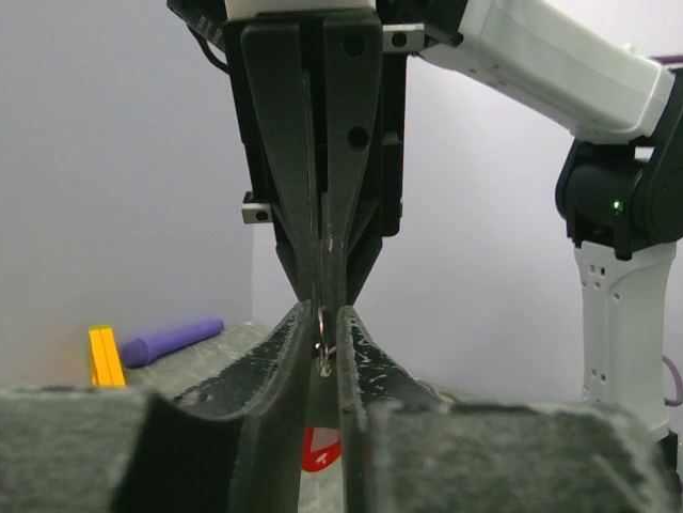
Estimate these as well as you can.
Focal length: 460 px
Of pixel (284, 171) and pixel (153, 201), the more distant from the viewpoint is pixel (153, 201).
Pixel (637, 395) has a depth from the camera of 407 mm.
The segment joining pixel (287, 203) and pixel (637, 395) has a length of 396 mm.
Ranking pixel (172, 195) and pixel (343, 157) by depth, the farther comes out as pixel (172, 195).
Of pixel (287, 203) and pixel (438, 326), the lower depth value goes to pixel (287, 203).
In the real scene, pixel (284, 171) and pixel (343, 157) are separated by 23 mm, point to point.
